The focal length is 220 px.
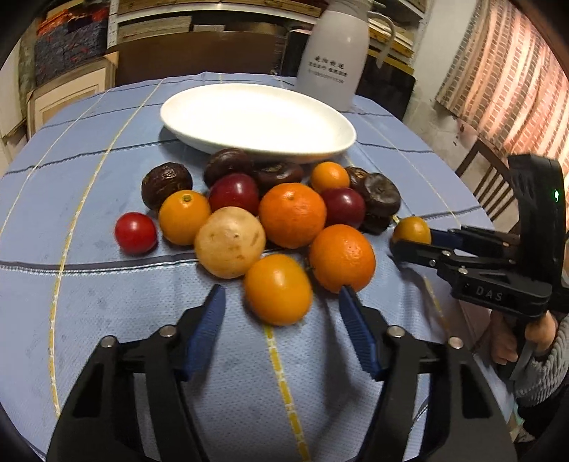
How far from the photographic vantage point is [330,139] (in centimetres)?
27.7

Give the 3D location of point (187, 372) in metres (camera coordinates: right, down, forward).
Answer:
(-0.031, 0.046, 0.058)

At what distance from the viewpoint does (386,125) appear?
431mm

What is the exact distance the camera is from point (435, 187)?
0.976 ft

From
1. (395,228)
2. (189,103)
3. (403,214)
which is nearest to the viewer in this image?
(395,228)

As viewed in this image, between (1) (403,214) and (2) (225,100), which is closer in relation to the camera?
(1) (403,214)

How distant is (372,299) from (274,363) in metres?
0.09

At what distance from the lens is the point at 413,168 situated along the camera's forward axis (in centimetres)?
31.8

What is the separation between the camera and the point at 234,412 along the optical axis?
8.6 cm

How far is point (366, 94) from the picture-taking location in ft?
4.56

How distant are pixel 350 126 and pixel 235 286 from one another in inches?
10.29

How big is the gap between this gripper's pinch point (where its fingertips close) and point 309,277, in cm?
2.9

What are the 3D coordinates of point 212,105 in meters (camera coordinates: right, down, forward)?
(-0.107, -0.201, 0.286)

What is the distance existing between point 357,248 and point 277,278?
0.05 metres

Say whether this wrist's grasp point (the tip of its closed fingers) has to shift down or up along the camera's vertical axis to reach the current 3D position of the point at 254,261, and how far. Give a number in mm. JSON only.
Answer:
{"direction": "up", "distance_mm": 19}

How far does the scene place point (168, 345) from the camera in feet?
0.21

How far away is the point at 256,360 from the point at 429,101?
1785 mm

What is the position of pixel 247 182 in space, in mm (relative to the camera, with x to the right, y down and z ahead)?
(-24, -36, 148)

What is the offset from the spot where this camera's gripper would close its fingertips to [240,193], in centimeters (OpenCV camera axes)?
(-2.7, -6.2, 1.3)

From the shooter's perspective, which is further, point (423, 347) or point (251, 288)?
point (251, 288)

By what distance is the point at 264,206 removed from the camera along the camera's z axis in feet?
0.47

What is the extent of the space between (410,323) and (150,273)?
0.19 meters

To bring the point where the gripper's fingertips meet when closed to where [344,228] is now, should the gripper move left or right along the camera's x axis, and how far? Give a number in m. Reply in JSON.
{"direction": "right", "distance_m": 0.040}

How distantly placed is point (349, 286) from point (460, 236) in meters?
0.14

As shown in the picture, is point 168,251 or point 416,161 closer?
point 168,251

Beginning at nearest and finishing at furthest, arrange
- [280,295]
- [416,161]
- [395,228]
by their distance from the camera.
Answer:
[280,295] → [395,228] → [416,161]

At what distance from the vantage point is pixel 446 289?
0.548ft
